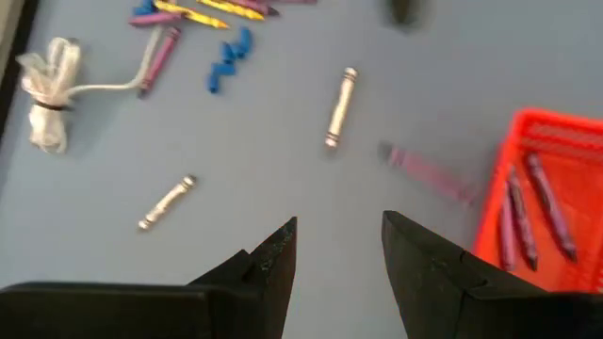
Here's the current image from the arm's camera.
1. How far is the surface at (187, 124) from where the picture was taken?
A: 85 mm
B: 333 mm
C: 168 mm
B
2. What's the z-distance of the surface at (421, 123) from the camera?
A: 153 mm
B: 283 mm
B
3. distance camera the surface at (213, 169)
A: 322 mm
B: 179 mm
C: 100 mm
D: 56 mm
A
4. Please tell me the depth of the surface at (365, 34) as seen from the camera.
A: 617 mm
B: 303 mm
B
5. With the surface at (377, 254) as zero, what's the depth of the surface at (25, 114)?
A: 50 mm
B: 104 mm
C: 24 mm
B
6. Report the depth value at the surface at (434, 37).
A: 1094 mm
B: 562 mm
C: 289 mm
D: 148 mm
C
